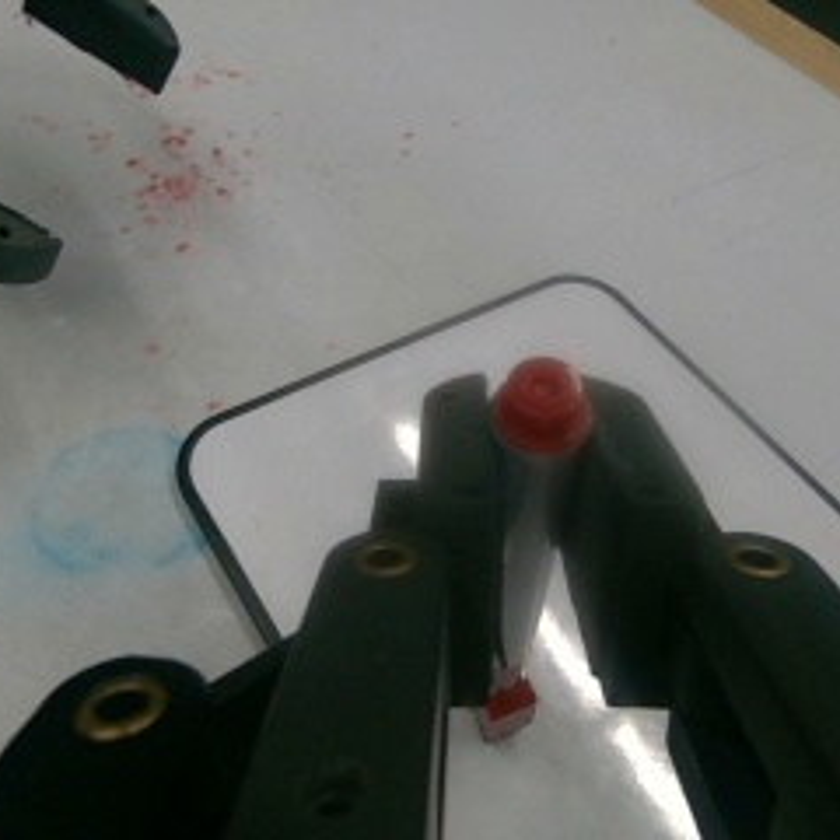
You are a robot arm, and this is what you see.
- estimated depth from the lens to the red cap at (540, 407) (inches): 3.5
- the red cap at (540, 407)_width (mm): 11
